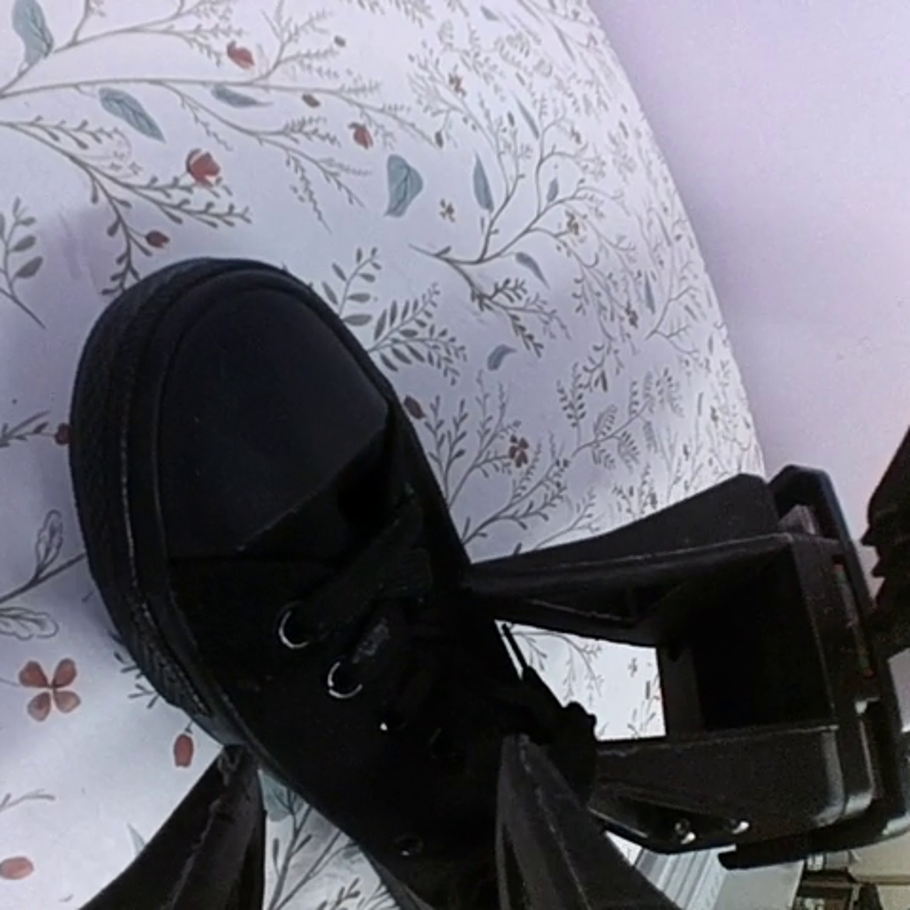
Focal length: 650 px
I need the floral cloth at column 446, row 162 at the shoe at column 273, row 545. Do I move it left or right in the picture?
Left.
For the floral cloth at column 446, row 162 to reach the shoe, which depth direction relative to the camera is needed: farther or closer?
Closer.
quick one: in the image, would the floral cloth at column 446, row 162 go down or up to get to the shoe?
Down.
